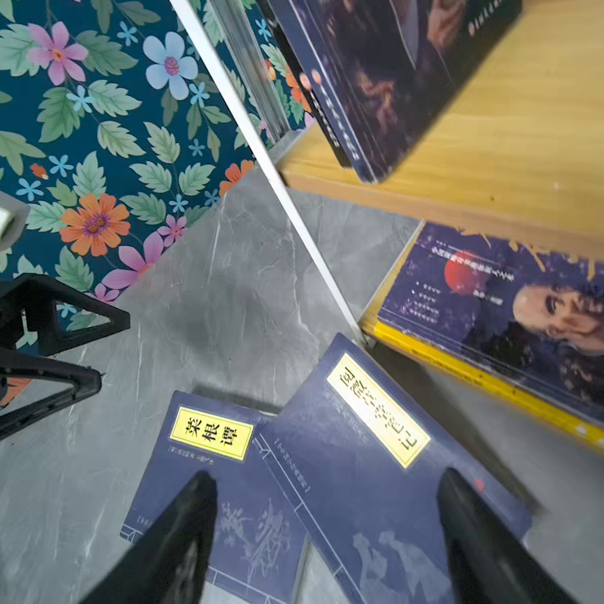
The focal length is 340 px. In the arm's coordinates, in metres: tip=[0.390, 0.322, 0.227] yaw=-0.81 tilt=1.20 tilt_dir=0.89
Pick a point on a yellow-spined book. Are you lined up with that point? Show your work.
Yellow-spined book: pixel (496, 390)
Going straight down, the gripper lands at: (410, 554)
Offset right in the picture ≈ 0.082 m
Offset up in the picture ≈ 0.085 m
Picture right, in the arm's axes = (cos(yaw), sin(yaw)) = (cos(-0.81), sin(-0.81)) = (0.689, -0.724)
Picture up, in the arm's axes = (-sin(yaw), cos(yaw)) = (0.724, 0.689)
Move = offset right × picture right + offset up × picture up = 0.082 × (0.689, -0.724) + 0.085 × (0.724, 0.689) = (0.118, -0.001) m
New position = tip + move = (0.390, 0.322) + (0.118, -0.001) = (0.508, 0.321) m
Distance to move = √(0.118² + (-0.001)²) = 0.118 m
Lined up (within 0.02 m)? 0.118 ≥ 0.02, so no
